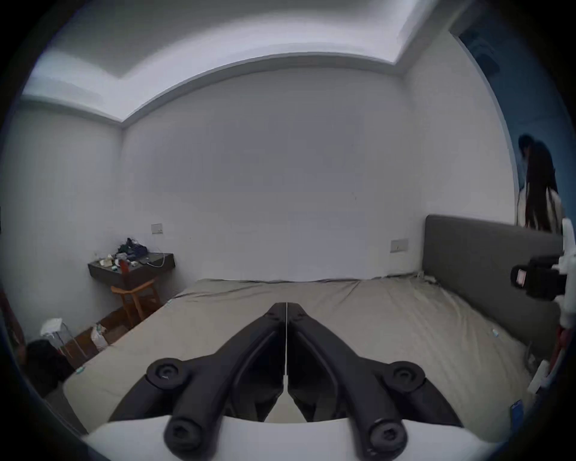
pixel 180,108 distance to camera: 116.7 cm.
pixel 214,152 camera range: 120.7 cm.
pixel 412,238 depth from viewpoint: 116.5 cm.
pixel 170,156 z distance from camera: 124.3 cm.
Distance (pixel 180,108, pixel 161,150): 46.7 cm.
